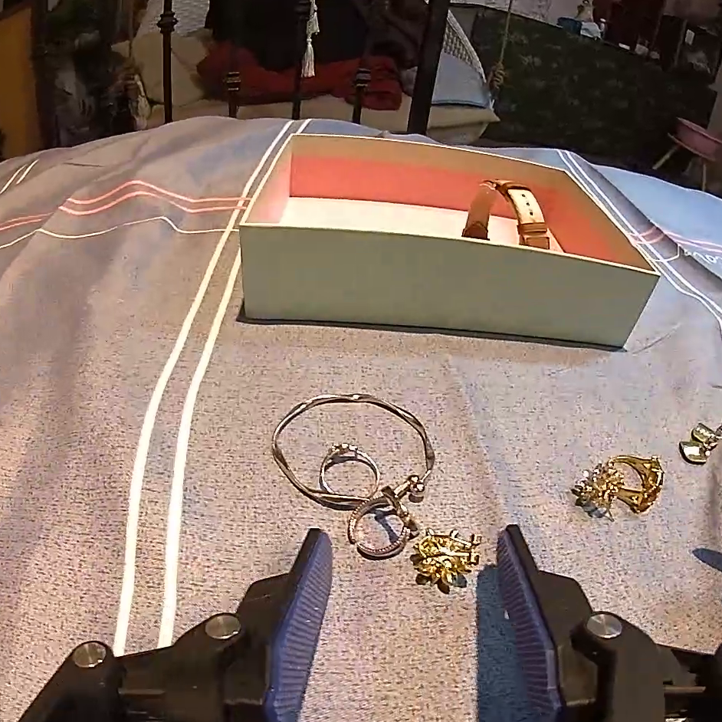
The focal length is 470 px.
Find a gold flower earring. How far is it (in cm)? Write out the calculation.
Location: (444, 559)
Endpoints: (411, 553), (476, 567)
Apparent size = √((476 - 411)² + (567 - 553)²) = 66 px
Physical size ≈ 2.0 cm
Distance from the camera = focal length × physical size / apparent size = 470 × 2.0 / 66 = 14.2 cm
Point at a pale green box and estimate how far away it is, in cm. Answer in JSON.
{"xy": [448, 283], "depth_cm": 20.2}
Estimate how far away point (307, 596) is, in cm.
9.3
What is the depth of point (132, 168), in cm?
29.1
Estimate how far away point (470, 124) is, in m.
1.252
